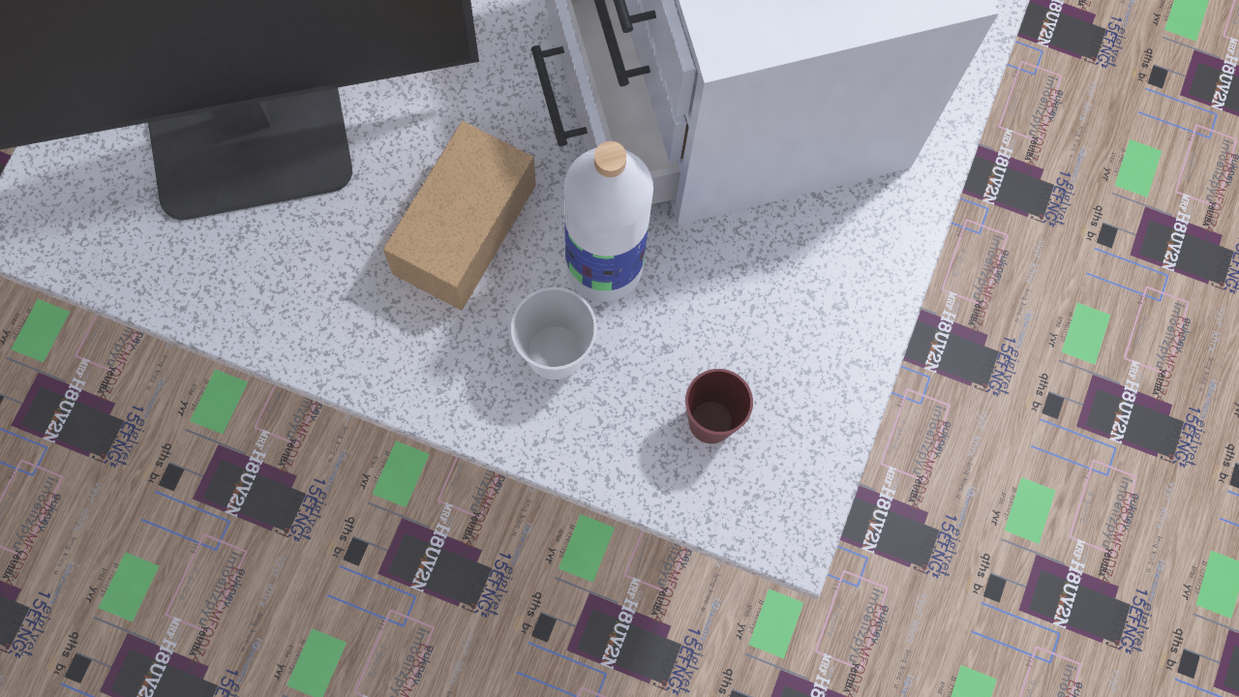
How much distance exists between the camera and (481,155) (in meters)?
1.594

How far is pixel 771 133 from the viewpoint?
4.846ft

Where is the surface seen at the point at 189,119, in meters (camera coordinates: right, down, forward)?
(-0.496, -0.264, 1.677)

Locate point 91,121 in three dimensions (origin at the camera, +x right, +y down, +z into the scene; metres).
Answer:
(-0.564, -0.242, 1.554)

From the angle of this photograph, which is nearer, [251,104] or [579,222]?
[579,222]

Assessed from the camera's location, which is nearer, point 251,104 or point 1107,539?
point 251,104

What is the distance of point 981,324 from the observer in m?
2.544

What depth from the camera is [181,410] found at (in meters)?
2.461

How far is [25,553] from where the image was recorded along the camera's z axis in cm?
238.9

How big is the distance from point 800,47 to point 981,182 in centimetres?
137.5

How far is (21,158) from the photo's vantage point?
5.476 ft

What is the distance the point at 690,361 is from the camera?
1.626 m

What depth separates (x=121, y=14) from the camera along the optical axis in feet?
4.492

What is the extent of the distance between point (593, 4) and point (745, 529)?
642 millimetres

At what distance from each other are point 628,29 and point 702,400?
422 millimetres

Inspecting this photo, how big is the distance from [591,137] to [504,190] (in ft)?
0.367

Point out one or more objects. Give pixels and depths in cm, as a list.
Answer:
- monitor (220,74): 151.7 cm
- cup (717,405): 160.9 cm

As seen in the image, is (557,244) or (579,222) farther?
(557,244)
